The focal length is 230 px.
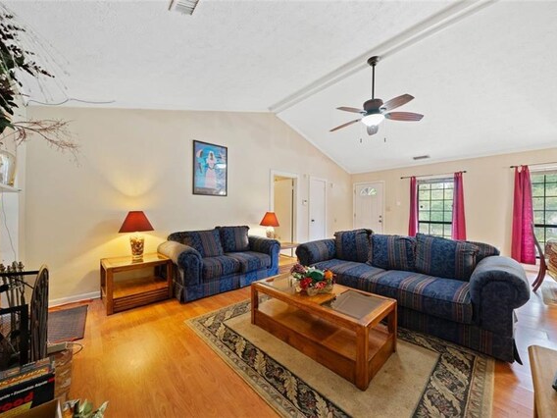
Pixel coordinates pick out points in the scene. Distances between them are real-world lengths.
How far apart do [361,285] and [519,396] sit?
1248 millimetres

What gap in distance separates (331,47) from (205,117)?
2316 mm

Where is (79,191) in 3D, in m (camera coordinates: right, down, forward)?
(-2.39, -0.21, 2.93)

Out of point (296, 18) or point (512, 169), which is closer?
point (296, 18)

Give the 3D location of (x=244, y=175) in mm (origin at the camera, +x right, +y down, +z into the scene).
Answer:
(-623, -645, 4436)

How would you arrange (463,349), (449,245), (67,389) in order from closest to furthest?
(67,389) → (463,349) → (449,245)

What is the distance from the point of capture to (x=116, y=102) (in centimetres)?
297

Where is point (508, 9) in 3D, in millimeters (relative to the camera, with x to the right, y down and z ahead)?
(2094, -1811, 1976)

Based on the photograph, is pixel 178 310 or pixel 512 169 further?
pixel 512 169

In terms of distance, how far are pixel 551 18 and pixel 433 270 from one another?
257 centimetres

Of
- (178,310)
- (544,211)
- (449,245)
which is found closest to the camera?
(449,245)

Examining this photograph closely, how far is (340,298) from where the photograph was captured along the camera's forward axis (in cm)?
188

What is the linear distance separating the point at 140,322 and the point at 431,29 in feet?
13.7

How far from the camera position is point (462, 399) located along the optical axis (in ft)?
4.38

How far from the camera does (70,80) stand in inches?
90.3

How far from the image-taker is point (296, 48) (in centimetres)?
237

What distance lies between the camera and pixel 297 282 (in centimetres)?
200

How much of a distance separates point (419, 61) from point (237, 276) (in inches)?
144

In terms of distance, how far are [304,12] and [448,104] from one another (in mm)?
2858

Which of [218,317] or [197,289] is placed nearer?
[218,317]

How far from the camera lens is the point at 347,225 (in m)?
6.66

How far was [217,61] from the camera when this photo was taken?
7.74ft

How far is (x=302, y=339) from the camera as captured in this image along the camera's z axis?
179 cm
